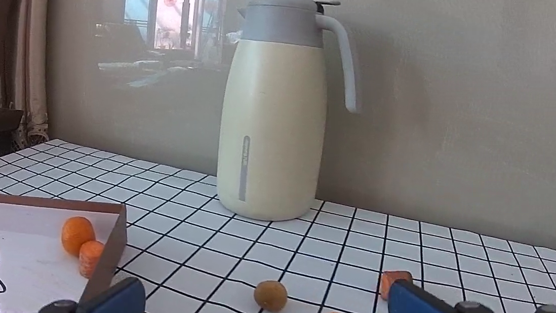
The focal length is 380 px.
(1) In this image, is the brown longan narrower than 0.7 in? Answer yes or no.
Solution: no
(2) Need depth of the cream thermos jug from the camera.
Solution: 16.7 in
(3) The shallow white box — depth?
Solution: 13.0 in
